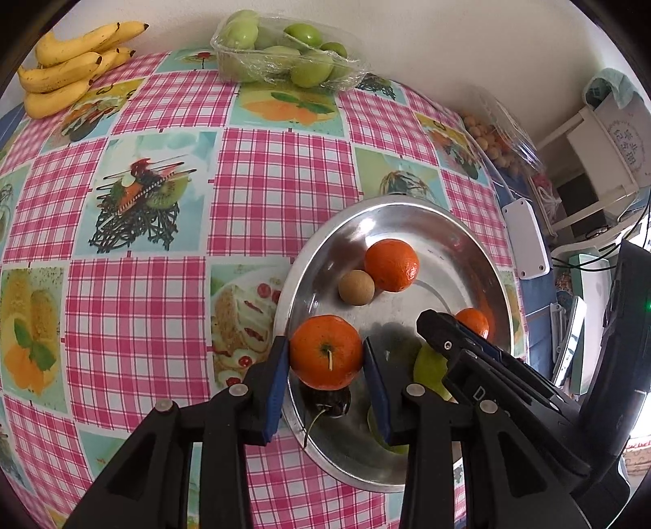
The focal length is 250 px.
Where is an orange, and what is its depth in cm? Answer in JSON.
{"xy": [392, 263], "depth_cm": 16.6}
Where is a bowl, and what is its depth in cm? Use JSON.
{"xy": [457, 274], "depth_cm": 22.4}
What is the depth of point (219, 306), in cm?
15.4
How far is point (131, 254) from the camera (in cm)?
13.8
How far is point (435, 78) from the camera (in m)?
0.296
